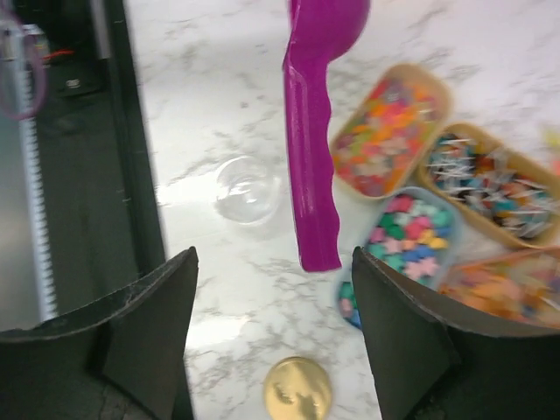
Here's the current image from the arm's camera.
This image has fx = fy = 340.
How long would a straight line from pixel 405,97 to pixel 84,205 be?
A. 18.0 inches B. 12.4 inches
A
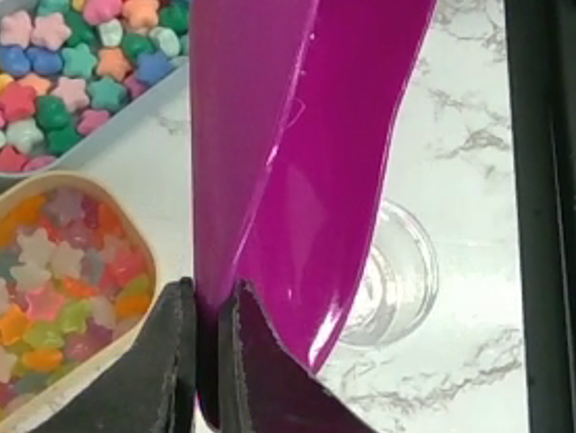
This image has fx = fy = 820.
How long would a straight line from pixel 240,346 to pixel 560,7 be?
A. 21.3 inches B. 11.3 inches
A
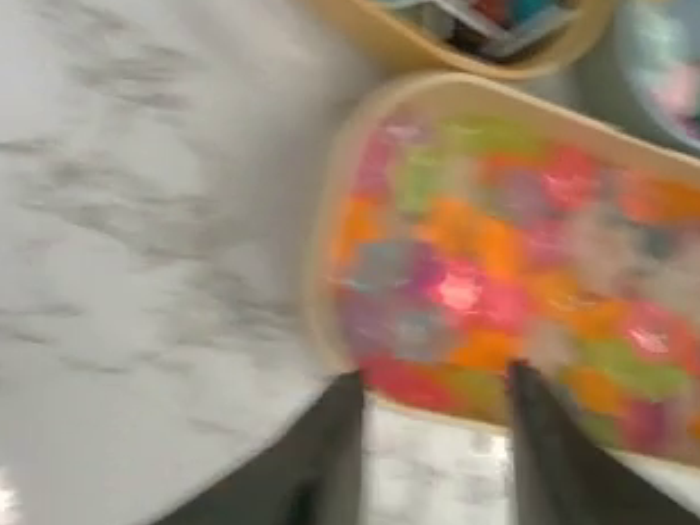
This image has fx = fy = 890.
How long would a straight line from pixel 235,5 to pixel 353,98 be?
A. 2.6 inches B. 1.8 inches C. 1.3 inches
B
